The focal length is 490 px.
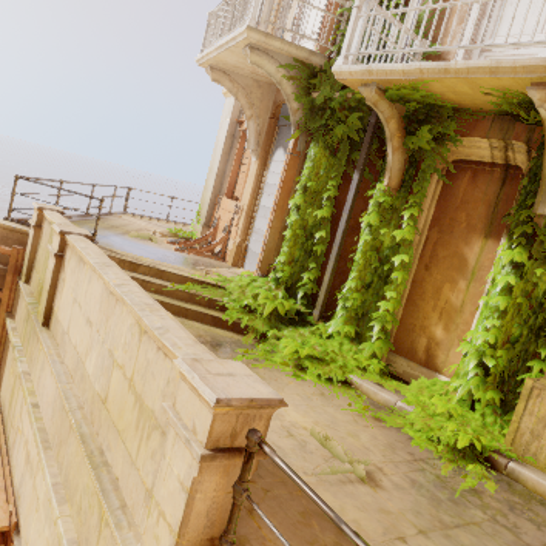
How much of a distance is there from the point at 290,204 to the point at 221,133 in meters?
6.08

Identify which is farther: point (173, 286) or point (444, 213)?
point (173, 286)

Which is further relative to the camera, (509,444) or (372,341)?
(372,341)

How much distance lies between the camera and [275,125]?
1204 cm

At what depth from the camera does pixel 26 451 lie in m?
6.92

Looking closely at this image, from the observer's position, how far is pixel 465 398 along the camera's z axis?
7148 mm

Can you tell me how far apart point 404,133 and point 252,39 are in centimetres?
330

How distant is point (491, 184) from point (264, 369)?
438cm

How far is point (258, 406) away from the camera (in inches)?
122

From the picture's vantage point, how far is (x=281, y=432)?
5.50 metres

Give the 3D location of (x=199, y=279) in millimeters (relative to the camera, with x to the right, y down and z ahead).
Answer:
(-1456, 124, 9536)

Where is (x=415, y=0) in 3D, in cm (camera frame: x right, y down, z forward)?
(241, -468, 859)

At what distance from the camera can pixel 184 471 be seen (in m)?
3.20

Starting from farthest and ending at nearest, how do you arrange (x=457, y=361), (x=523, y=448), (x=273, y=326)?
(x=273, y=326), (x=457, y=361), (x=523, y=448)

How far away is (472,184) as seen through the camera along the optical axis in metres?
7.92

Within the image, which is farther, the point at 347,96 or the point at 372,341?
the point at 347,96

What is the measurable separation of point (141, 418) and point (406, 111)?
6.08m

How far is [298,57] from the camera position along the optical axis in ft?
30.5

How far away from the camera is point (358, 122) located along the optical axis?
892cm

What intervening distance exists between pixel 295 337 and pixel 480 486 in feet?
12.2

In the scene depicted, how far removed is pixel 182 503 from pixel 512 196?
6462 mm

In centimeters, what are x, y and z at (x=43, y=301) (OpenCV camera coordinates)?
(-361, 44, 745)

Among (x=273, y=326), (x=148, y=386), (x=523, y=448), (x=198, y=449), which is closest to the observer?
(x=198, y=449)
